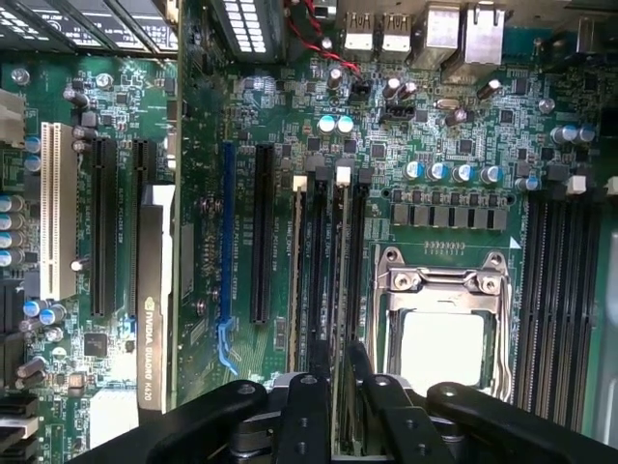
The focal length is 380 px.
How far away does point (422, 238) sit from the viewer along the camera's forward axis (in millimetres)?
200

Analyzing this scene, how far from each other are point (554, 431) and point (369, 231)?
12.8cm

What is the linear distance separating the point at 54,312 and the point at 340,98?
0.599 ft

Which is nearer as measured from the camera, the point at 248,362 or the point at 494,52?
the point at 494,52

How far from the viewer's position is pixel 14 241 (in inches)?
7.48

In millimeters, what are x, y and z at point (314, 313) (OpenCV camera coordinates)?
(3, 40, 199)

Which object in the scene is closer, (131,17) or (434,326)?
(131,17)

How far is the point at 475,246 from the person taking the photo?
0.201 metres

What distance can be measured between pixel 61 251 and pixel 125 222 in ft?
0.105

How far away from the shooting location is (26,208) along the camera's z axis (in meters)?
0.194

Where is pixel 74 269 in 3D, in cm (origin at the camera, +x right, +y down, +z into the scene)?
(-11.6, 1.6, 18.7)

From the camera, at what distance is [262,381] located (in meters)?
0.205

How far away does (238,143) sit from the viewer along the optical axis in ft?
0.644

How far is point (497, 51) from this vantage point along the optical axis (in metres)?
0.167

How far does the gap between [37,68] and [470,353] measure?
0.267 metres

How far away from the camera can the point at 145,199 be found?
0.429 ft
